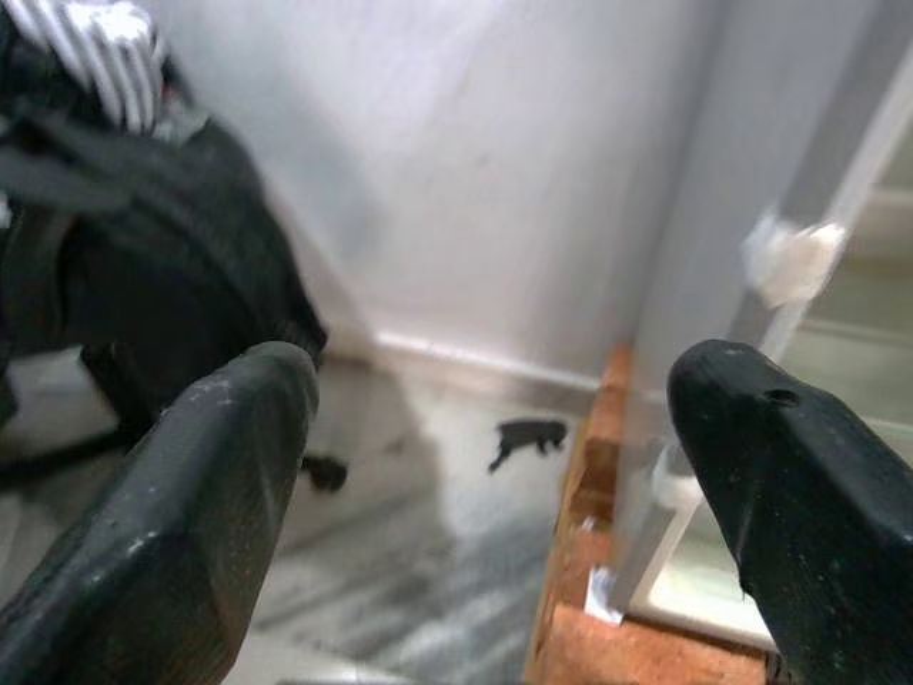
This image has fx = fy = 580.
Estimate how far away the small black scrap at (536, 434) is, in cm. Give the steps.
Real span ≈ 12.3 cm
Edges: (498, 447), (565, 425)
Span in the image = √((565 - 498)² + (447 - 425)²) = 71 px
Depth = focal length · real span / span in the image = 580 · 12.3 / 71 = 100.5 cm
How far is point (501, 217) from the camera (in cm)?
81.7
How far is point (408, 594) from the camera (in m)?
0.81
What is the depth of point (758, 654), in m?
0.58
